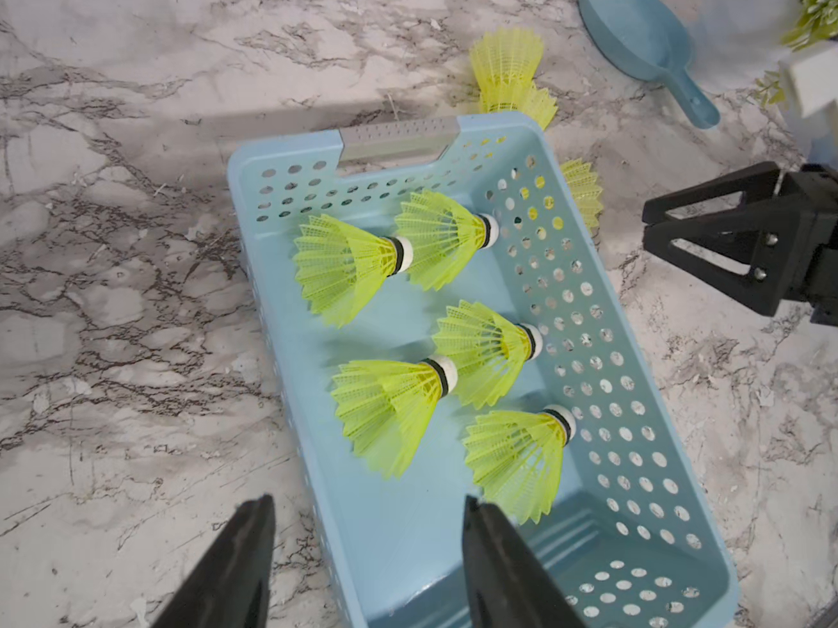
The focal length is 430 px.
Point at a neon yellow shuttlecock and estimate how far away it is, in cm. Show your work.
Location: (386, 394)
Endpoints: (338, 371), (428, 424)
Size in pixels = √((428 − 338)² + (424 − 371)²) = 104 px
Actual size ≈ 6.0 cm
Distance = focal length × actual size / size in pixels = 430 × 6.0 / 104 = 24.8 cm
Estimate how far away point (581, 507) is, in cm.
30.6
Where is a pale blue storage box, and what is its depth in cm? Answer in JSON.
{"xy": [630, 548], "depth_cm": 27.9}
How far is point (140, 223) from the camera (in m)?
0.270
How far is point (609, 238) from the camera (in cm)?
40.3
